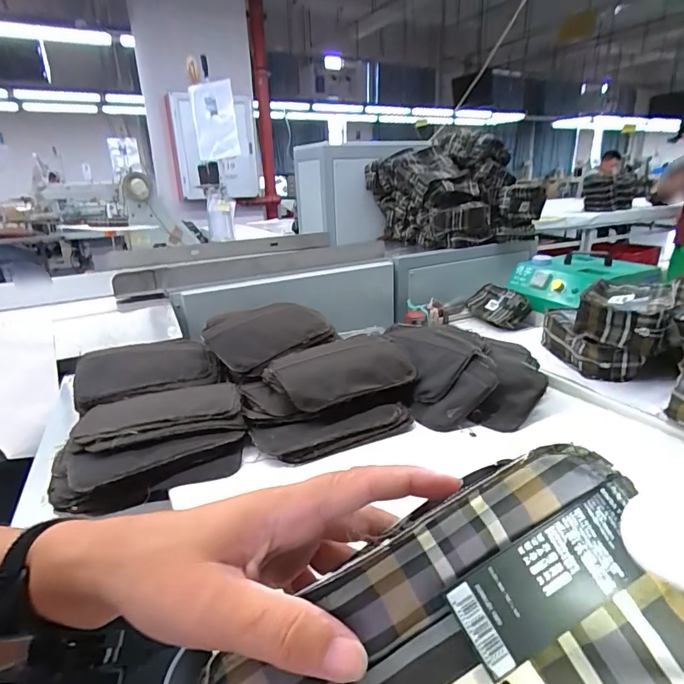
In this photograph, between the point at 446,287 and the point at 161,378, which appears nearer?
the point at 161,378

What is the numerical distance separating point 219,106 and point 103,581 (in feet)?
6.349

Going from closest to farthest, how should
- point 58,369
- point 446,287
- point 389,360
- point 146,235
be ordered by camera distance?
point 389,360 < point 58,369 < point 446,287 < point 146,235

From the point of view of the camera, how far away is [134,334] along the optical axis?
1052 mm

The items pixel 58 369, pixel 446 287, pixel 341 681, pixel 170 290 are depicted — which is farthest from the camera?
pixel 446 287

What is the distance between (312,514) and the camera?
0.208 m

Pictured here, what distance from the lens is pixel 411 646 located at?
17.8 cm

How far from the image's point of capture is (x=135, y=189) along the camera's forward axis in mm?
1913

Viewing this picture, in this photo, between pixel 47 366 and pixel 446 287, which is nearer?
pixel 47 366

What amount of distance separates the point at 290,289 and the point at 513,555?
45.34 inches

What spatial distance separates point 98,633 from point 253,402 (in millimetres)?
376

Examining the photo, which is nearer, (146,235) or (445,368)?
(445,368)

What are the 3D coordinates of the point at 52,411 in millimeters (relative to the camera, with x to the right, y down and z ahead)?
(-567, 136, 870)

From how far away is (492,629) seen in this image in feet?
0.568

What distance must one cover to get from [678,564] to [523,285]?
1.426 meters

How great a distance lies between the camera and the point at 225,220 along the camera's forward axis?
2069mm

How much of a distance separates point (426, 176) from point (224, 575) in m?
1.588

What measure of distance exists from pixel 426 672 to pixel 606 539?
0.090 m

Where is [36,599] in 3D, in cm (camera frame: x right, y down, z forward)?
(-15.7, 13.2, 22.7)

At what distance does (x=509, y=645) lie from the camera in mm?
171

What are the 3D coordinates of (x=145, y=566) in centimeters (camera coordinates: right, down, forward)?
(-8.4, 9.6, 19.0)

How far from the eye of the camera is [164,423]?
21.27 inches

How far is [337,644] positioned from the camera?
0.171 metres
